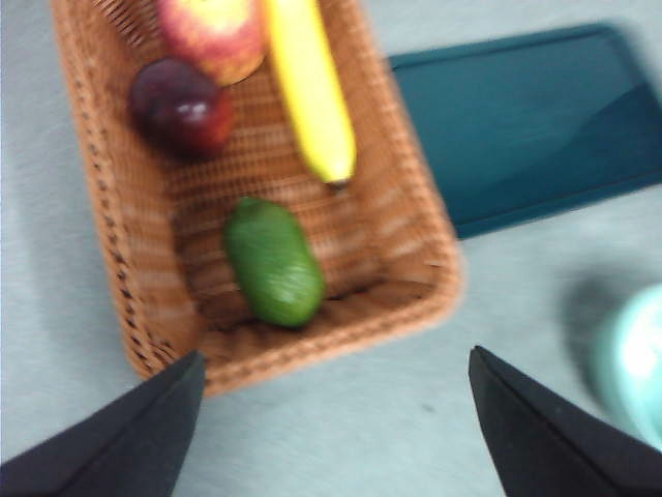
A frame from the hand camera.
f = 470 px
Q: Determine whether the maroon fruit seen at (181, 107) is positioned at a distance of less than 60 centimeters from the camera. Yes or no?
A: yes
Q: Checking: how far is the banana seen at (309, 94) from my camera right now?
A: 30.8 centimeters
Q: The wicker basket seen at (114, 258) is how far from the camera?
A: 25.5 centimeters
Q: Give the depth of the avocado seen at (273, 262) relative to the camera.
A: 26.6 centimeters
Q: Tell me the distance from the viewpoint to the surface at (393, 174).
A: 30.9 centimeters
